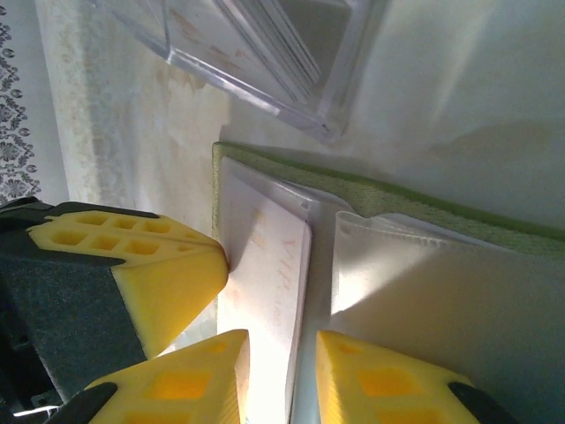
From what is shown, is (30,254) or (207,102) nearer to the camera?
(30,254)

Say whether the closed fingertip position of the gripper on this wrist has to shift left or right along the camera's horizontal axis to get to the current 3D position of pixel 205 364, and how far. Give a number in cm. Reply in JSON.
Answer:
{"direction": "left", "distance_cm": 1.7}

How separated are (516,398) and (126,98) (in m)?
0.250

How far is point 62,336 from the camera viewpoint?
0.346 ft

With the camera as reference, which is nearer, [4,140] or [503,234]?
[503,234]

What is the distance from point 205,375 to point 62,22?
43.6 cm

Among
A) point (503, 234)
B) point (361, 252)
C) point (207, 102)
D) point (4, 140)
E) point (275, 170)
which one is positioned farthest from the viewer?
point (4, 140)

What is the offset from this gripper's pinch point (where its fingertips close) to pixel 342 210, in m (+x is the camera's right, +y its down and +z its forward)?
(0.016, -0.037, 0.001)

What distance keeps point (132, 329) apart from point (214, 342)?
0.041m

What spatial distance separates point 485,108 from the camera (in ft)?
0.205

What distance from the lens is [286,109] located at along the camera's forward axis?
103 millimetres

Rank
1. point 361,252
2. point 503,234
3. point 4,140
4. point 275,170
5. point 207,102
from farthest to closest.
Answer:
1. point 4,140
2. point 207,102
3. point 275,170
4. point 361,252
5. point 503,234

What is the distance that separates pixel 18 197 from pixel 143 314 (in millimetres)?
609

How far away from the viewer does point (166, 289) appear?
0.113 m

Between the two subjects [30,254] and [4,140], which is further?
[4,140]

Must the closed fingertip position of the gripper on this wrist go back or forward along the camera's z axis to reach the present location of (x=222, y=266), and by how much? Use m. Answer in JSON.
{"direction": "forward", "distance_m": 0.039}

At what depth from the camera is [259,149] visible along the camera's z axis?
12.1cm

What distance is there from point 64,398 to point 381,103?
0.433ft

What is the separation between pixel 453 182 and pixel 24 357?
14.3 centimetres

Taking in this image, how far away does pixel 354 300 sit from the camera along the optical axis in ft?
0.317

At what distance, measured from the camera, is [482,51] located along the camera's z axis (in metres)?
0.061

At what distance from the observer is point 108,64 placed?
25.2cm

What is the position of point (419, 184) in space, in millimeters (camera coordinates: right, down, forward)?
(30, -7, 75)

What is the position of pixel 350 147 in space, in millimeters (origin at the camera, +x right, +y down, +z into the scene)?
(17, -18, 89)

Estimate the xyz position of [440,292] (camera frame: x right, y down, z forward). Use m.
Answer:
(0.034, 0.017, 0.076)

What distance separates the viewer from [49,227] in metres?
0.120

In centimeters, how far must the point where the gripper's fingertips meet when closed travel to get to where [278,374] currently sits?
4.8
